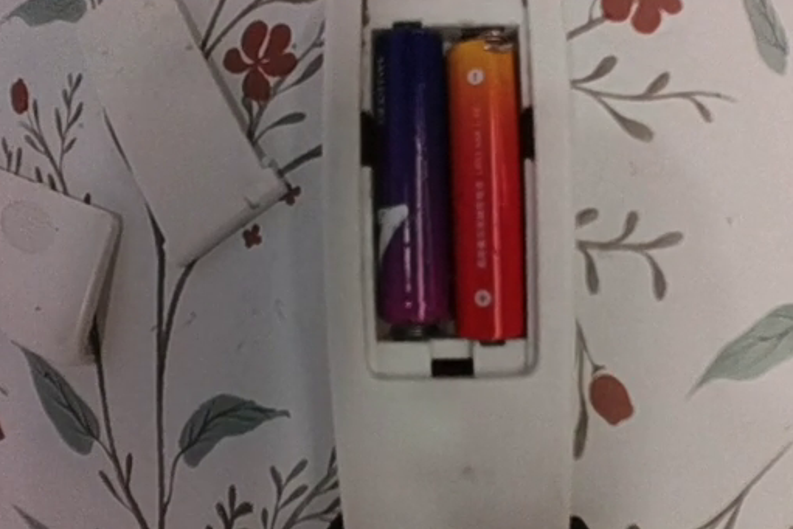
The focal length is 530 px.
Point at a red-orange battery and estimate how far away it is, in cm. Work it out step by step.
Position in the image: (483, 76)
Edge pixels: (482, 35), (492, 342)
Size in pixels = sqrt((492 - 482)**2 + (342 - 35)**2) = 307 px
Actual size ~ 4.6 cm
Depth = focal length * actual size / size in pixels = 530 * 4.6 / 307 = 7.9 cm
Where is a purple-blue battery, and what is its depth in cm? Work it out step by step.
Position in the image: (410, 67)
Edge pixels: (408, 26), (416, 332)
Size in pixels = sqrt((416 - 408)**2 + (332 - 26)**2) = 306 px
Actual size ~ 4.7 cm
Depth = focal length * actual size / size in pixels = 530 * 4.7 / 306 = 8.1 cm
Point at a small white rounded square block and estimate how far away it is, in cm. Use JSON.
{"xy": [38, 245], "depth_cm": 9.0}
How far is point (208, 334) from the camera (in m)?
0.094
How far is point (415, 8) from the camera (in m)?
0.077
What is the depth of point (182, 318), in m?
0.093
